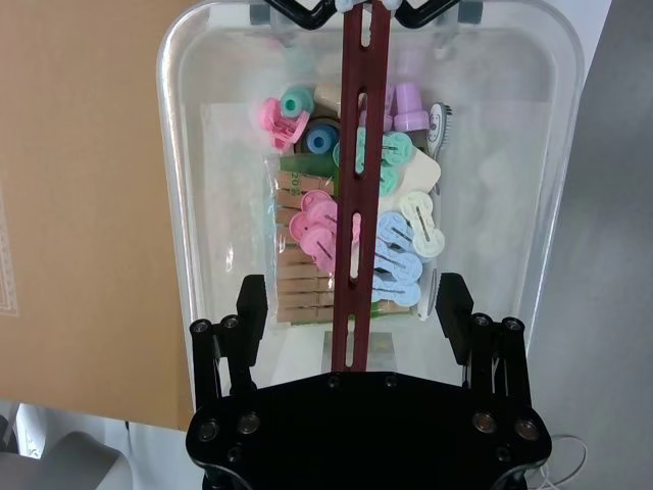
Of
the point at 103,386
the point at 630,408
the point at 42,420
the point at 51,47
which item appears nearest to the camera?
the point at 51,47

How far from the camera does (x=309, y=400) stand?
0.116 meters

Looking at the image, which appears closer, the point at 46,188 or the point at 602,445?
the point at 46,188

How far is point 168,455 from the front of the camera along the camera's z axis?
0.739m

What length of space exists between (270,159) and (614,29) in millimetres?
851

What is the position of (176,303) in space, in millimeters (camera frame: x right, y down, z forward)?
(-167, 65, 450)

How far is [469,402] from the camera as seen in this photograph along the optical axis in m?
0.115

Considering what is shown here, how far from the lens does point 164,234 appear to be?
0.421 metres

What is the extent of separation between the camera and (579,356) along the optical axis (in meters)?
1.030

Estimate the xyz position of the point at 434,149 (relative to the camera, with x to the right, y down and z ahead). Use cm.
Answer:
(8.5, -7.5, 31.0)

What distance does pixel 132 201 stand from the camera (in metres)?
0.411

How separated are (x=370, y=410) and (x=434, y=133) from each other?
247 millimetres

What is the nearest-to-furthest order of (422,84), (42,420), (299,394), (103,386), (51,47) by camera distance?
(299,394) < (422,84) < (51,47) < (103,386) < (42,420)

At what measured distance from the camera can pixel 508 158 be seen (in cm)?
31.7

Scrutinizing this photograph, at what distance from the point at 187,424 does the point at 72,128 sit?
1.209 ft

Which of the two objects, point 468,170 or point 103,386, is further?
point 103,386

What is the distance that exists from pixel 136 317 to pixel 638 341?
1157mm

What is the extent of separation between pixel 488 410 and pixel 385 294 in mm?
229

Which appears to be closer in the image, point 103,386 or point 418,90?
point 418,90

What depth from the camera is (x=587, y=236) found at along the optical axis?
0.939 meters

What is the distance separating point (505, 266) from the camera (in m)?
0.345

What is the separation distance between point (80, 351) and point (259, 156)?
347mm

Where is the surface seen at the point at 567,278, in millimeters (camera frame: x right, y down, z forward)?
(596, 79, 973)
